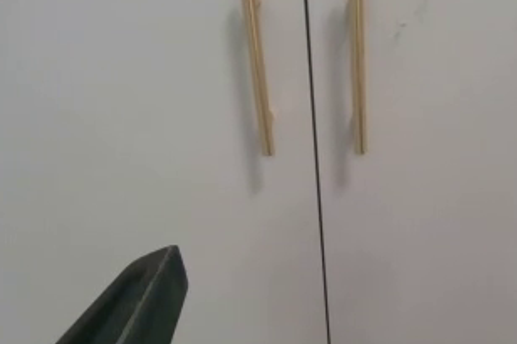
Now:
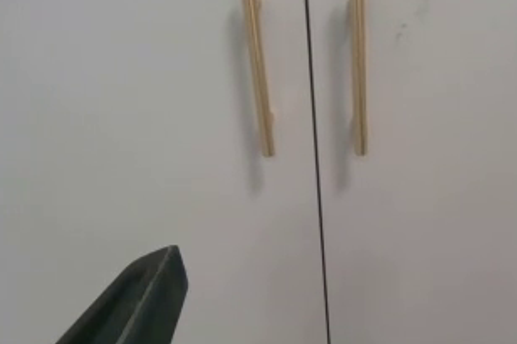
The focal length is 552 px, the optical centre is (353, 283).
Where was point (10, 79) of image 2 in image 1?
[10, 80]
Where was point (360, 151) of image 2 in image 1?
[359, 151]
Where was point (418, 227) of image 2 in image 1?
[418, 226]
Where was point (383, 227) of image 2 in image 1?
[383, 227]
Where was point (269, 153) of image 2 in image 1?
[268, 152]
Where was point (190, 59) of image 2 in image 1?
[189, 59]
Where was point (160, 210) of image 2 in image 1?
[160, 210]
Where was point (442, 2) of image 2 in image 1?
[441, 2]
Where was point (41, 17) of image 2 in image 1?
[40, 18]
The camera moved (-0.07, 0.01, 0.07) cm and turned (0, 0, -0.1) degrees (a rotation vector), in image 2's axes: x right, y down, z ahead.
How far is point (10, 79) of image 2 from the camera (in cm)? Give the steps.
Same point in image 1: (10, 80)
Lens distortion: too large to triangulate
Depth ≈ 43.3 cm
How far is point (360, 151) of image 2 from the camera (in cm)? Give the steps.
Same point in image 1: (359, 151)
Lens distortion: small
Without the rotation = (359, 151) rotated by (0, 0, 0.1) degrees = (359, 151)
Parallax in x = 359 − 360 = -1 px, too small to triangulate
Depth ≈ 44.8 cm
